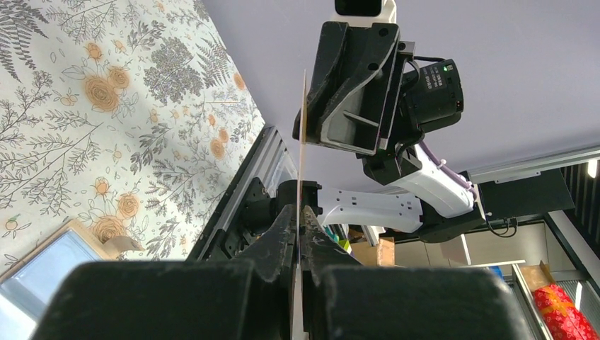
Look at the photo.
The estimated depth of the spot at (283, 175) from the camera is 799mm.
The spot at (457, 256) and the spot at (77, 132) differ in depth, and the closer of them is the spot at (77, 132).
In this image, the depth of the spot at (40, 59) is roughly 315mm.
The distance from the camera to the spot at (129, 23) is 437mm.
